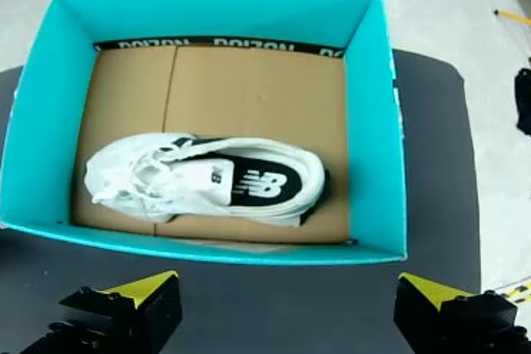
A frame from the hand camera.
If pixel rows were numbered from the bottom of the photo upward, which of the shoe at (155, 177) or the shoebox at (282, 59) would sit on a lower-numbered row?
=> the shoe
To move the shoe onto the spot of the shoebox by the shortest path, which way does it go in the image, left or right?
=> right
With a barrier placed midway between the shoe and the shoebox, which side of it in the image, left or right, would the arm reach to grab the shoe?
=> left
